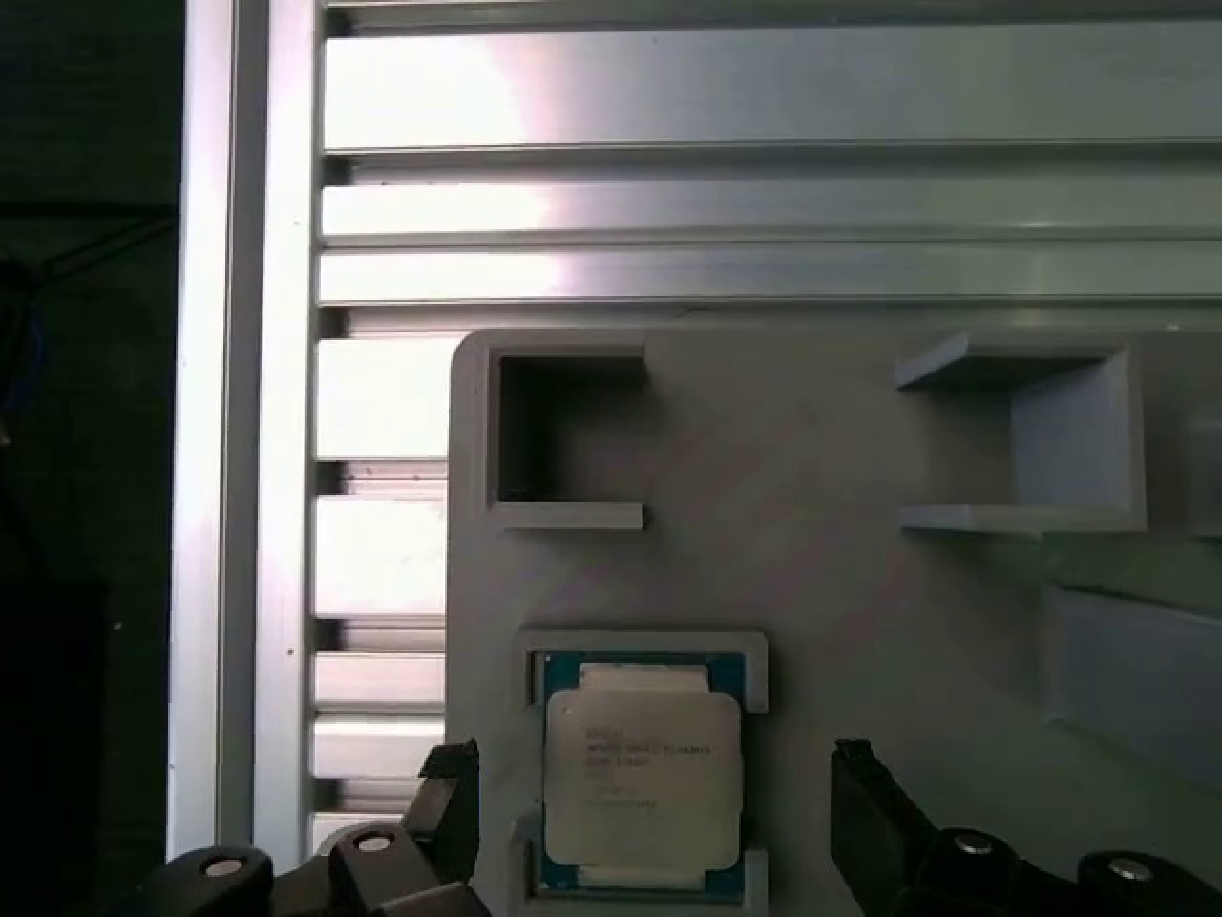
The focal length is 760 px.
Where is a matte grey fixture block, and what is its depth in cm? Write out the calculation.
Position in the image: (1066, 390)
Endpoints: (1020, 333), (1020, 532)
Span in the image = 532 − 333 = 199 px
Real span ≈ 3.8 cm
Distance = focal length × real span ÷ span in the image = 760 × 3.8 ÷ 199 = 14.5 cm
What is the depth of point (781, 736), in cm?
17.8
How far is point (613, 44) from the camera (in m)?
0.195
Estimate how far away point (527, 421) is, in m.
0.172
